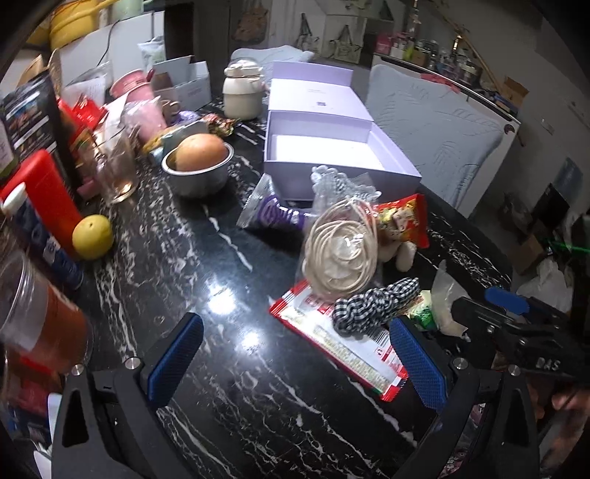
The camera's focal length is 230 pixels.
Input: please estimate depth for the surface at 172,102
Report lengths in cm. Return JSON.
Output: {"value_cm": 43.6}
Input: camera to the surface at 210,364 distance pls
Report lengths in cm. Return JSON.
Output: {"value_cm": 16.1}
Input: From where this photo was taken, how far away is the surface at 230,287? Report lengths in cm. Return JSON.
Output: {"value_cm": 21.0}
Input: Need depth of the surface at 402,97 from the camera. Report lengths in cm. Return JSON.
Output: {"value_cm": 50.9}
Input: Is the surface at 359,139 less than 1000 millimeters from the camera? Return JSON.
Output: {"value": true}
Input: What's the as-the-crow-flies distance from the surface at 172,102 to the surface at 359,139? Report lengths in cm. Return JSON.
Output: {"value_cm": 48.3}
